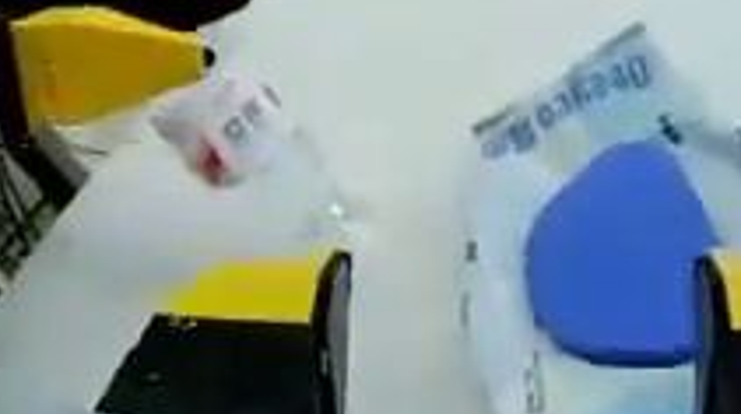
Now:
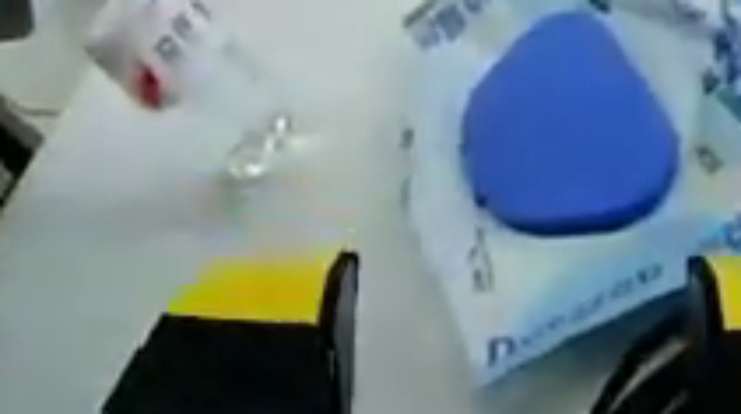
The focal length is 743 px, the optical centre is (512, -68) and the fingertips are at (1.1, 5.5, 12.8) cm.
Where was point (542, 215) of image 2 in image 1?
[599, 344]
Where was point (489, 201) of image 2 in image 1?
[548, 324]
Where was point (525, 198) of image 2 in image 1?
[582, 324]
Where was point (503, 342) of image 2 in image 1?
out of view
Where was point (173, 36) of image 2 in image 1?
[242, 120]
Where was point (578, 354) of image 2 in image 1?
out of view
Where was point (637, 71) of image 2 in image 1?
[704, 209]
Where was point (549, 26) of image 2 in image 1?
[620, 153]
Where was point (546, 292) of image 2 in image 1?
out of view
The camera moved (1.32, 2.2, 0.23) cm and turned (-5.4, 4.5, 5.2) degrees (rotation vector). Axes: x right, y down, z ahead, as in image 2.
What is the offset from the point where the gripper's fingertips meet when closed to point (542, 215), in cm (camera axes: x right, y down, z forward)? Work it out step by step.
Match in image 1: (599, 344)
Lens distortion: too large to triangulate
Depth ≈ 23.2 cm
Right of the camera ≈ 1.0 cm
Down from the camera ≈ 9.4 cm
Offset = (right, down, depth) - fingertips = (1.0, 9.4, 23.2) - (1.1, 5.5, 12.8) = (-0.1, 3.9, 10.4) cm
Between the fingers? no
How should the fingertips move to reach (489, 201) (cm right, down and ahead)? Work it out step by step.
Match in image 1: (548, 324)
Lens distortion: too large to triangulate
Depth ≈ 24.8 cm
Right of the camera ≈ -0.8 cm
Down from the camera ≈ 9.5 cm
Offset = (right, down, depth) - fingertips = (-0.8, 9.5, 24.8) - (1.1, 5.5, 12.8) = (-1.9, 4.0, 12.0) cm
Between the fingers? no
